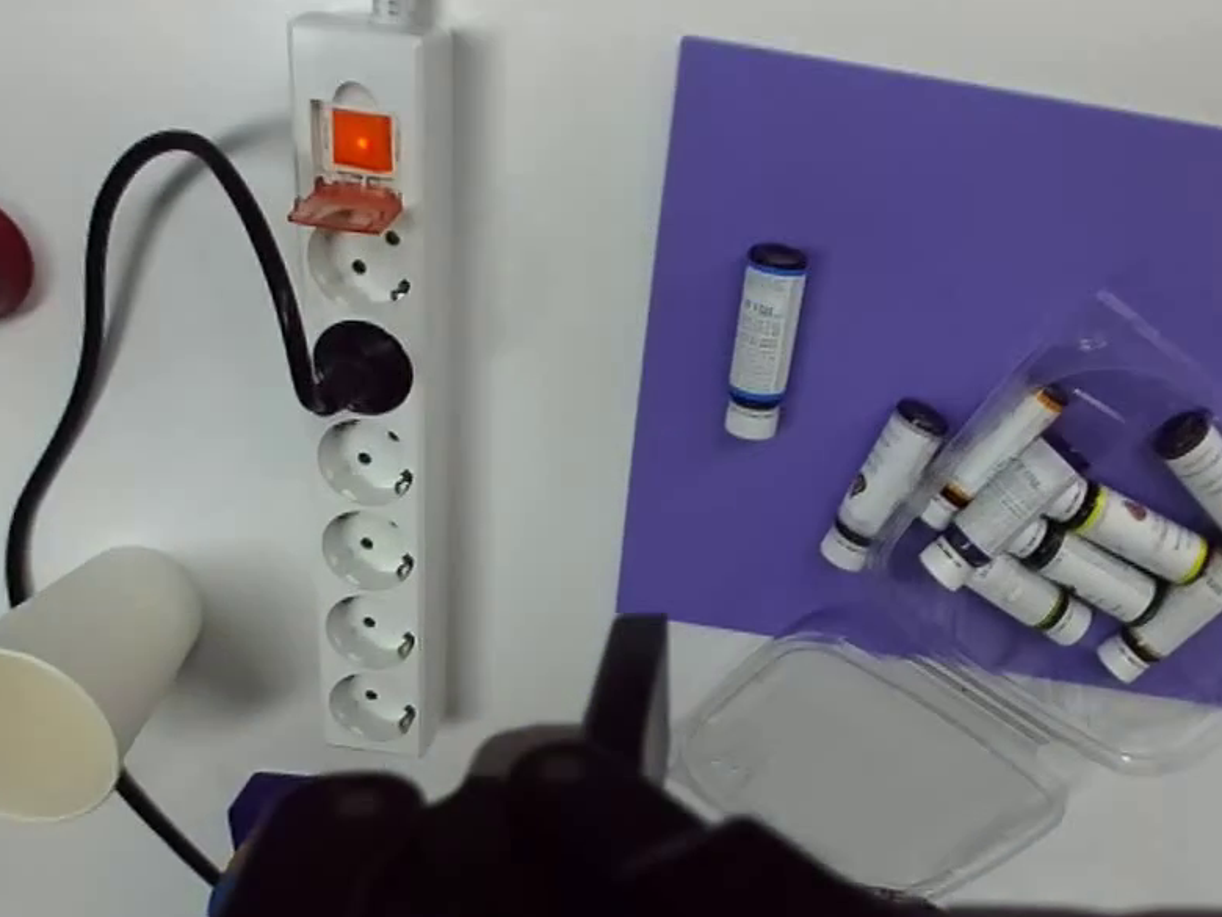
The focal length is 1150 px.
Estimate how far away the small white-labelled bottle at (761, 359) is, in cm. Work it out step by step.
Real span ≈ 8.2 cm
Edges: (749, 441), (780, 244)
Apparent span = √((780 − 749)² + (441 − 244)²) = 199 px
Distance = focal length × real span / apparent span = 1150 × 8.2 / 199 = 47.4 cm
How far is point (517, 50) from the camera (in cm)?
43.7
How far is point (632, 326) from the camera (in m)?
0.48
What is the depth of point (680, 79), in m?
0.44
